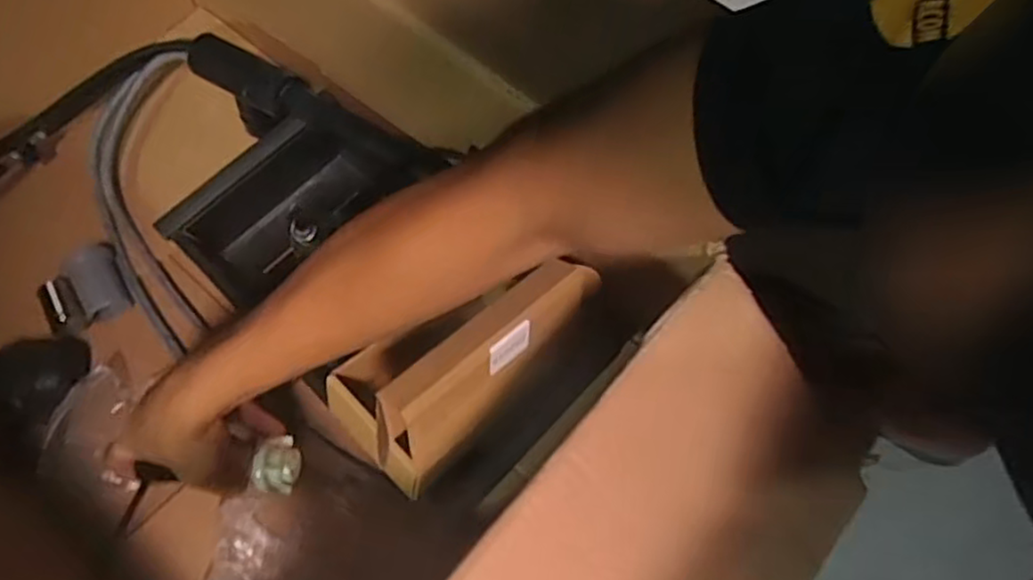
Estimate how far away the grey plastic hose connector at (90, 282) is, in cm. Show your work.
Edges: (41, 307), (121, 272)
True span ≈ 7.9 cm
Apparent span = √((121 − 41)² + (307 − 272)²) = 87 px
Focal length ≈ 700 px
Depth = focal length × true span / apparent span = 700 × 7.9 / 87 = 63.6 cm
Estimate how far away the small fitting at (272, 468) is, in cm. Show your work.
Edges: (283, 435), (283, 494)
True span ≈ 4.4 cm
Apparent span = 494 − 435 = 59 px
Depth = focal length × true span / apparent span = 700 × 4.4 / 59 = 52.2 cm
